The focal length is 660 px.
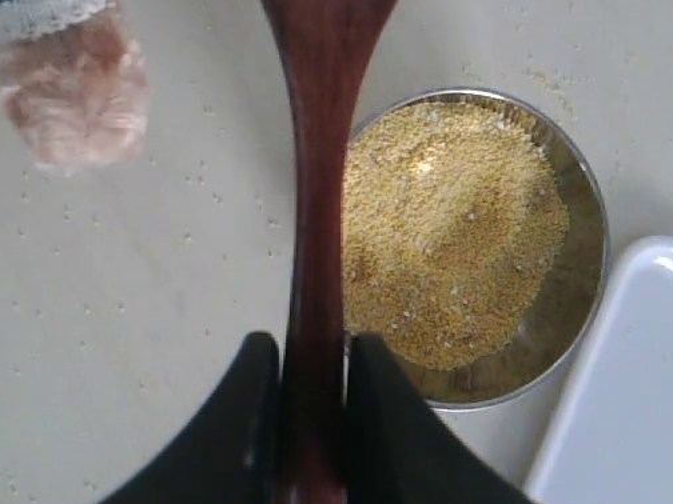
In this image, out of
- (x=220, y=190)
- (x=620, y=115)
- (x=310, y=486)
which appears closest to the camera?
(x=310, y=486)

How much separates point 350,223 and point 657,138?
20.8 cm

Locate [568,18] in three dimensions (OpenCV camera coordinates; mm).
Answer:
(128, -130, 362)

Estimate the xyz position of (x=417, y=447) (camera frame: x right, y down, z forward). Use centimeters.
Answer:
(1.0, 2.4, 8.3)

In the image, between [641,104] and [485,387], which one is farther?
[641,104]

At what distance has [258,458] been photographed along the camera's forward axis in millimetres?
81

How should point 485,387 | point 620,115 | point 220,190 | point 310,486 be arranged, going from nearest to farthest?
point 310,486
point 485,387
point 220,190
point 620,115

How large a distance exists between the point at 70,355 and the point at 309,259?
9.52 inches

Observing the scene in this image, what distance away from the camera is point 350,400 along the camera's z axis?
0.105 metres

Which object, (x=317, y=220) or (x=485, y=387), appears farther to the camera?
(x=485, y=387)

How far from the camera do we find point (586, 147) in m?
0.369

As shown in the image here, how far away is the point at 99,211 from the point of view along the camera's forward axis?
305 mm

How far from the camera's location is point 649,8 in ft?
1.233

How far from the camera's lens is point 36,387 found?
303 millimetres

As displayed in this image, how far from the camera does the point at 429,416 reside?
0.298 ft

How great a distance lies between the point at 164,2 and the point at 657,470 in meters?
0.366

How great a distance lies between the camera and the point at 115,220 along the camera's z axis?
1.007ft

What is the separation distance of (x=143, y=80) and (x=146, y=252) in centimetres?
8.1

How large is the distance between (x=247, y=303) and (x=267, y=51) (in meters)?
0.126

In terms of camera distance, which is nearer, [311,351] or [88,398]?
[311,351]

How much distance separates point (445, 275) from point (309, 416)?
215mm

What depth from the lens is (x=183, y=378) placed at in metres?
0.319

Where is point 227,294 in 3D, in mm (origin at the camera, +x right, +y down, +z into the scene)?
(-53, 20, 322)
